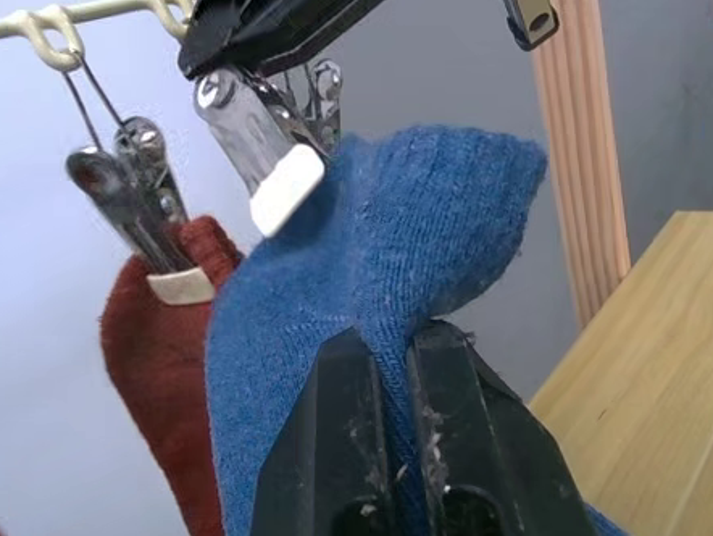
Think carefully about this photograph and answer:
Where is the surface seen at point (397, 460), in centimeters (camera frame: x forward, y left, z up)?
(7.7, -0.5, -2.4)

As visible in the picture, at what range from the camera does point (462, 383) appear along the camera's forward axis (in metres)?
0.078

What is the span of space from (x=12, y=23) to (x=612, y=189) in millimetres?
380

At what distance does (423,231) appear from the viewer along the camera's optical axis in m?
0.096

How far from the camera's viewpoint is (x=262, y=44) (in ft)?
0.480

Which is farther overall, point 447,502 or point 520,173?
point 520,173

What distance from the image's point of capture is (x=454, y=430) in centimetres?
7.0

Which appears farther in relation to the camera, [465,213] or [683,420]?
[683,420]

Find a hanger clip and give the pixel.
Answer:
(250, 126)

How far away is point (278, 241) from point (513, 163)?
6.0 cm

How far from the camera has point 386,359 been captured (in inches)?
3.53

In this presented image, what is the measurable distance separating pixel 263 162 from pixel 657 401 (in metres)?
0.264

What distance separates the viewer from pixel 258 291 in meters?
0.127

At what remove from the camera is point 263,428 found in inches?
4.17

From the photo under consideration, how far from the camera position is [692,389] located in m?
0.320

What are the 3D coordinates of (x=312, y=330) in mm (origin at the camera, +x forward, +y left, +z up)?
(109, 8, -11)

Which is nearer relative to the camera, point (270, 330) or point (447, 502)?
point (447, 502)

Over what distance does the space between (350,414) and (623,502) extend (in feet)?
0.817
